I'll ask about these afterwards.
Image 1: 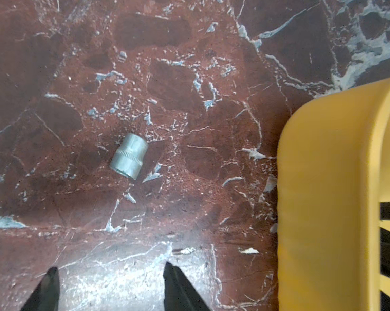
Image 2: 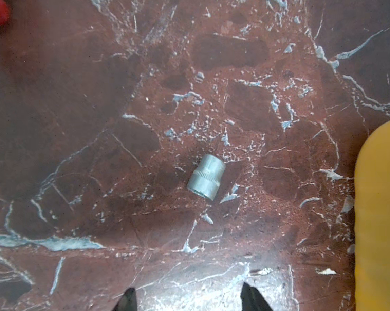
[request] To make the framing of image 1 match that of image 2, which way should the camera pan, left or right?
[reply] Left.
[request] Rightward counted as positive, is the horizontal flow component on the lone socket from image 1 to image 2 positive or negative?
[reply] Positive.
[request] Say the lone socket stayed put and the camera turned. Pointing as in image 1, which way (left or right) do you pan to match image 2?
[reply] Left.
